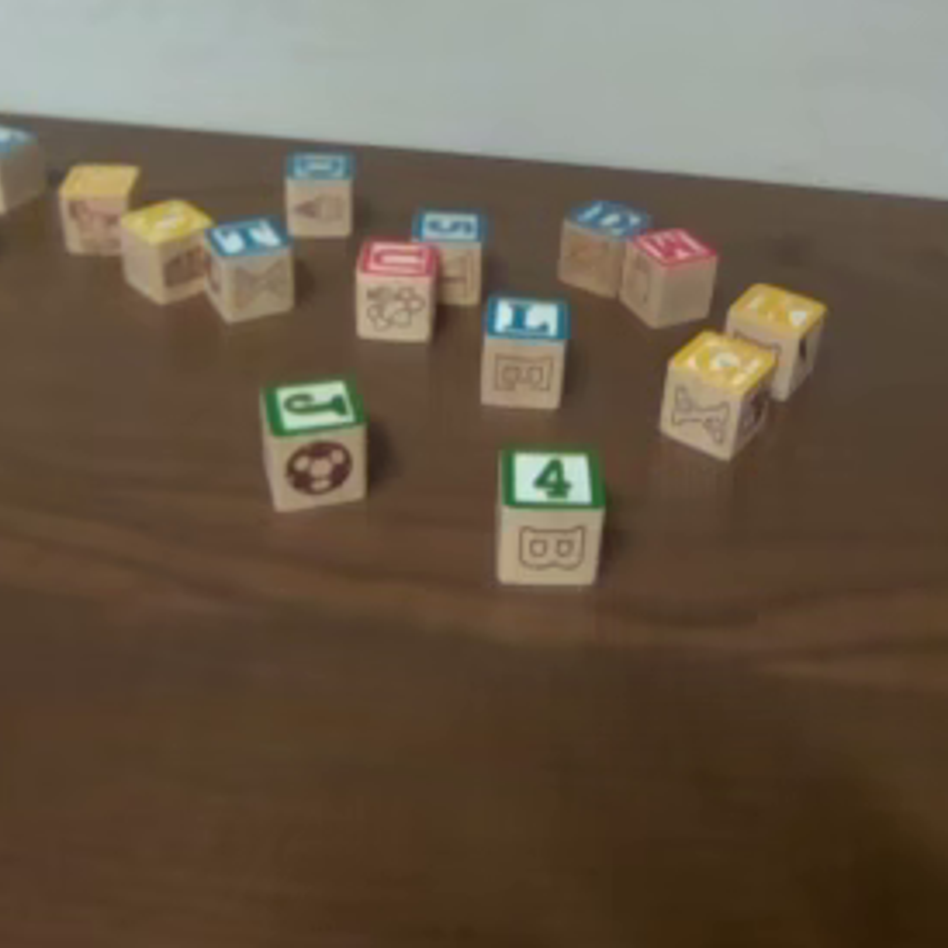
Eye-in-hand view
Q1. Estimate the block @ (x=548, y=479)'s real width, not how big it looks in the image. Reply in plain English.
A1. Measured across, the block @ (x=548, y=479) comes to 3.1 centimetres.

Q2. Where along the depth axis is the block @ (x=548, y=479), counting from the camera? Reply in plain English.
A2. Relative to the camera, the block @ (x=548, y=479) sits at a depth of 33.9 centimetres.

